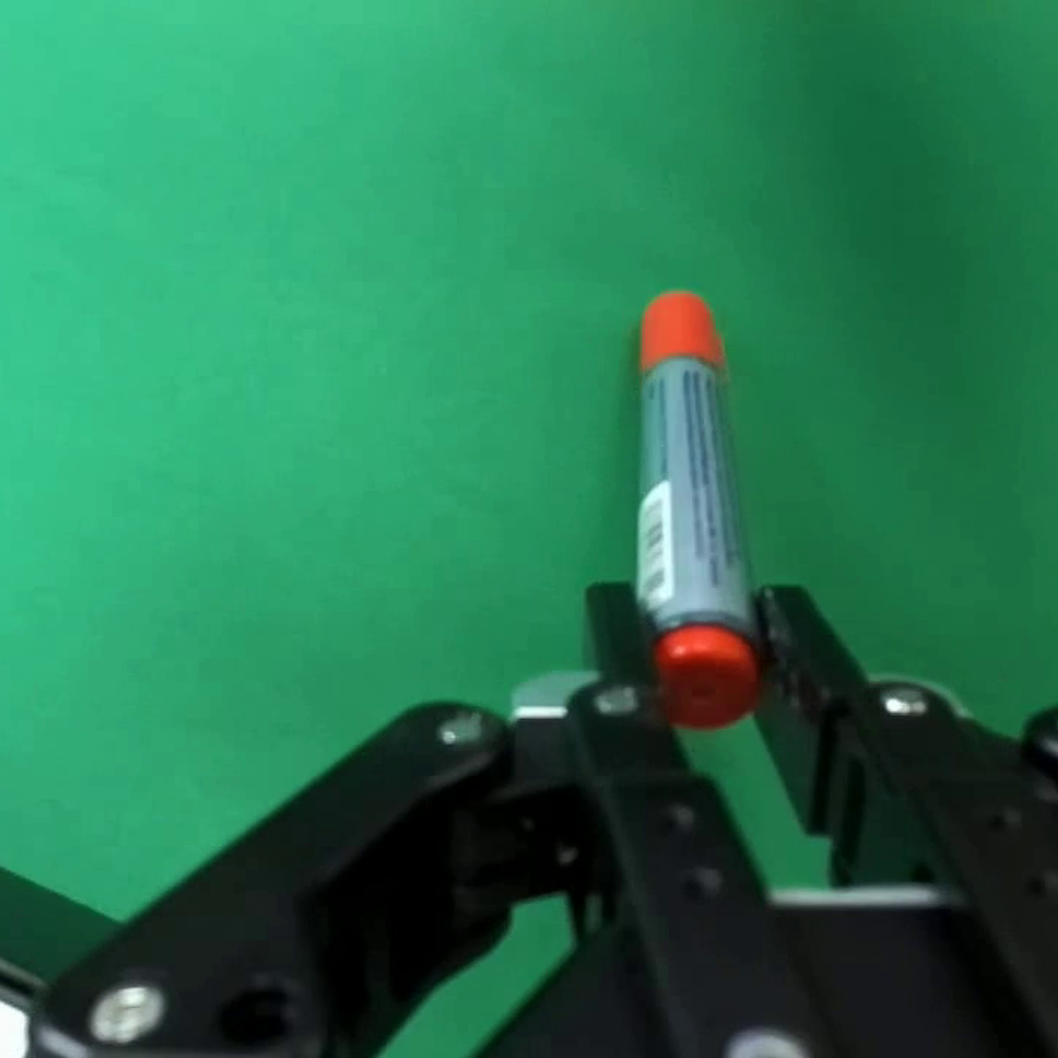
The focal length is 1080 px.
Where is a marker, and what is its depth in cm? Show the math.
Position in the image: (689, 545)
Edges: (639, 516), (736, 504)
Size in pixels = sqrt((736 - 639)^2 + (516 - 504)^2) = 98 px
Real size: about 1.6 cm
Distance = focal length * real size / size in pixels = 1080 * 1.6 / 98 = 17.6 cm
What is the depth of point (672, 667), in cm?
15.5
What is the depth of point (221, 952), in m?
0.087
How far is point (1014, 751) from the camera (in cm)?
12.3
